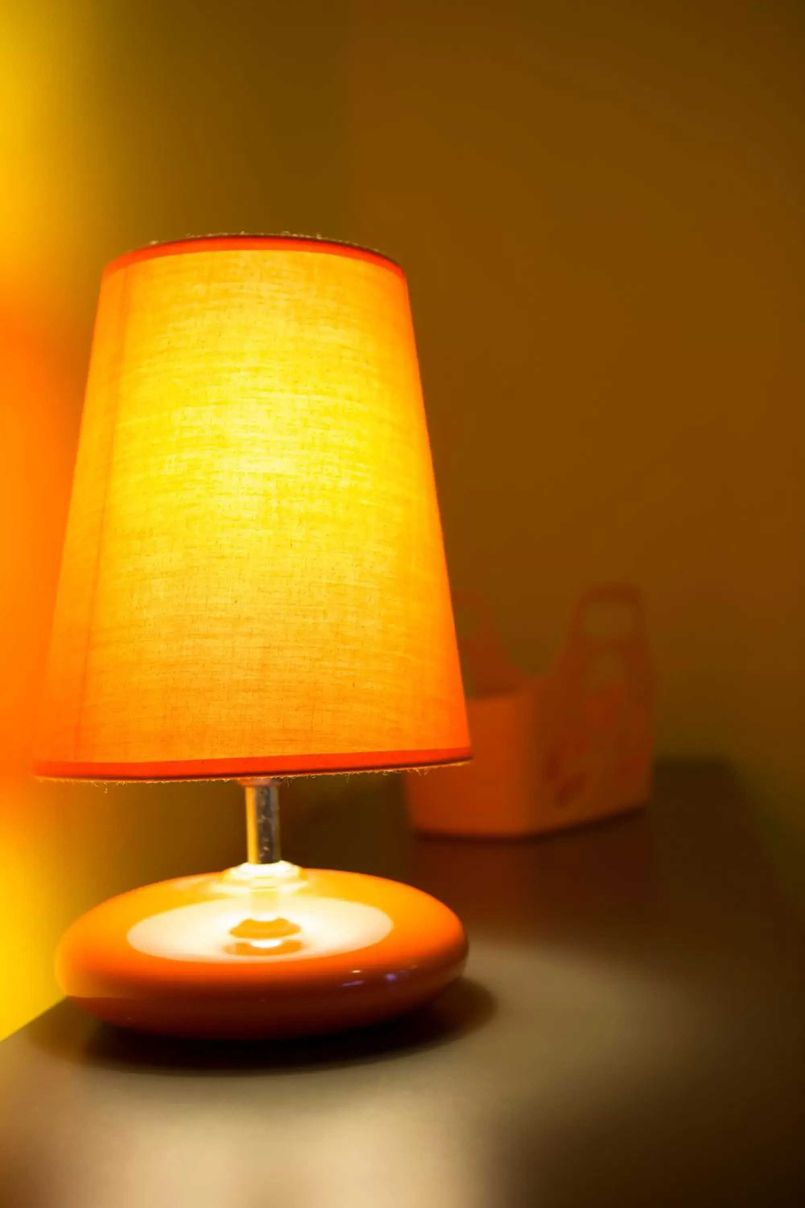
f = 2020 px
> So how far away from us is the table lamp seen at (x=252, y=622) in this picture?
A) 8.6 centimetres B) 35.3 centimetres C) 17.4 centimetres D) 71.5 centimetres
D
> Distance, the lampshade bottom trim seen at (x=250, y=765) to the round orange lamp base seen at (x=260, y=952)?
A) 7.4 centimetres B) 19.2 centimetres C) 11.9 centimetres D) 31.0 centimetres
A
> how wide would u say the table lamp seen at (x=252, y=622) is
A) 52.8 centimetres B) 100.9 centimetres C) 27.6 centimetres D) 14.5 centimetres
D
> Could you tell me how long the table lamp seen at (x=252, y=622) is in the real world?
A) 28.7 centimetres B) 7.3 centimetres C) 14.5 centimetres D) 3.7 centimetres
A
> What is the true length of the lampshade bottom trim seen at (x=250, y=765), not its size in pixels?
A) 15.3 centimetres B) 22.7 centimetres
A
> The round orange lamp base seen at (x=260, y=952): how long?
A) 15.0 centimetres B) 8.0 centimetres
A
